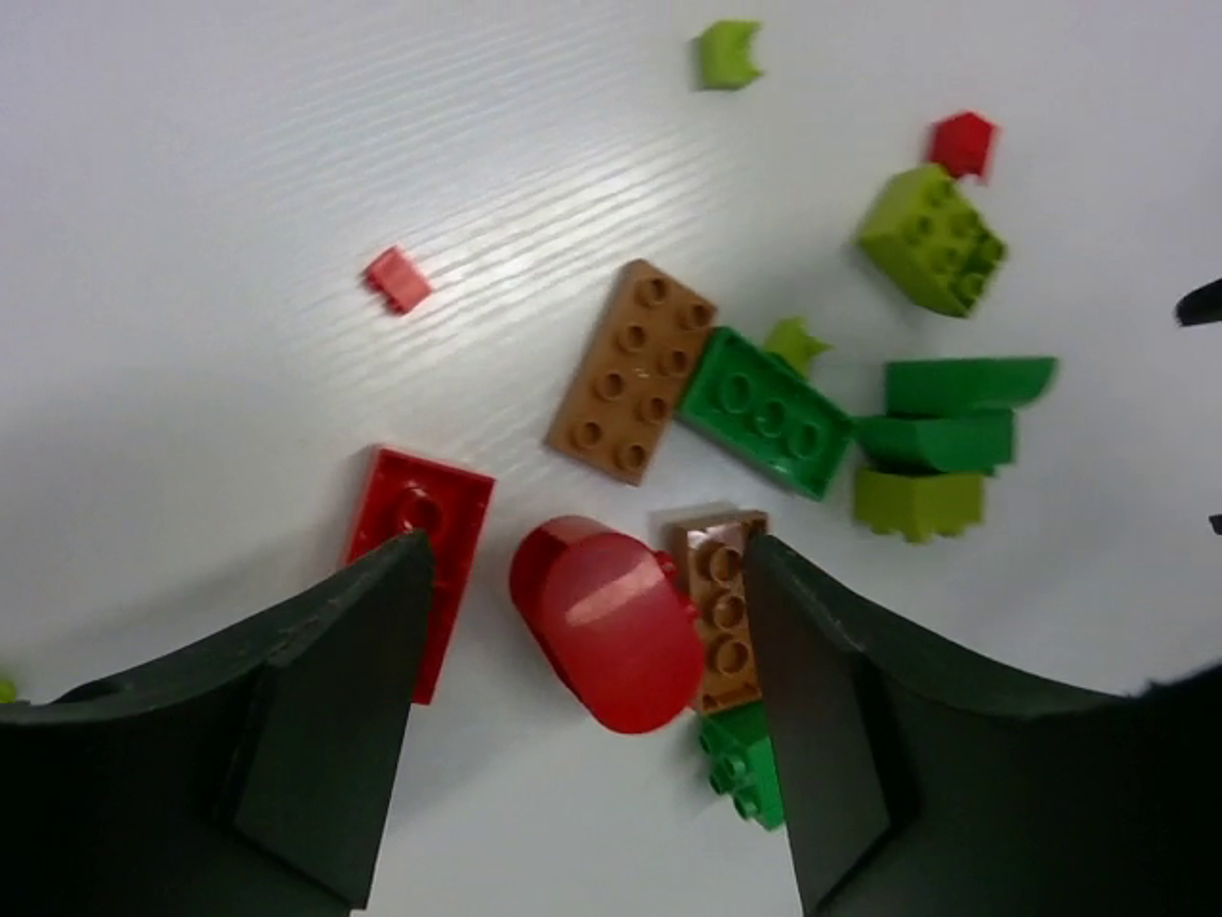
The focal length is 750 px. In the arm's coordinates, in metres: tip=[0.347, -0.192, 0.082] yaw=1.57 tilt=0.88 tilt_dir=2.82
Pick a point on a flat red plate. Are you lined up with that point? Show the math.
Flat red plate: at (451, 545)
Where the gripper would land, going straight down: (497, 509)
Gap right in the picture ≈ -0.016 m
Gap up in the picture ≈ -0.007 m
Picture right, in the arm's axes = (cos(yaw), sin(yaw)) = (cos(1.57), sin(1.57)) = (0.001, 1.000)
Picture up, in the arm's axes = (-sin(yaw), cos(yaw)) = (-1.000, 0.001)
Move = gap right * picture right + gap up * picture up = -0.016 * (0.001, 1.000) + (-0.007) * (-1.000, 0.001) = (0.007, -0.016) m
Target = tip + move = (0.347, -0.192) + (0.007, -0.016) = (0.354, -0.208) m
Length of the move = sqrt(0.007^2 + (-0.016)^2) = 0.017 m
Lined up (within 0.02 m)? 0.017 < 0.02, so yes
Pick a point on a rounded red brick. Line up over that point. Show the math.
Rounded red brick: at (608, 621)
Where the gripper would land, going straight down: (497, 509)
Gap right in the picture ≈ 0.025 m
Gap up in the picture ≈ -0.030 m
Picture right, in the arm's axes = (cos(yaw), sin(yaw)) = (cos(1.57), sin(1.57)) = (0.001, 1.000)
Picture up, in the arm's axes = (-sin(yaw), cos(yaw)) = (-1.000, 0.001)
Move = gap right * picture right + gap up * picture up = 0.025 * (0.001, 1.000) + (-0.030) * (-1.000, 0.001) = (0.030, 0.025) m
Target = tip + move = (0.347, -0.192) + (0.030, 0.025) = (0.377, -0.167) m
Length of the move = sqrt(0.030^2 + 0.025^2) = 0.039 m
Lined up already (within 0.02 m)? 0.039 >= 0.02, so no
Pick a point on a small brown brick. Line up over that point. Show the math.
Small brown brick: at (724, 602)
Where the gripper would land, going straight down: (497, 509)
Gap right in the picture ≈ 0.075 m
Gap up in the picture ≈ -0.035 m
Picture right, in the arm's axes = (cos(yaw), sin(yaw)) = (cos(1.57), sin(1.57)) = (0.001, 1.000)
Picture up, in the arm's axes = (-sin(yaw), cos(yaw)) = (-1.000, 0.001)
Move = gap right * picture right + gap up * picture up = 0.075 * (0.001, 1.000) + (-0.035) * (-1.000, 0.001) = (0.035, 0.075) m
Target = tip + move = (0.347, -0.192) + (0.035, 0.075) = (0.382, -0.117) m
Length of the move = sqrt(0.035^2 + 0.075^2) = 0.083 m
Lined up already (within 0.02 m)? 0.083 >= 0.02, so no
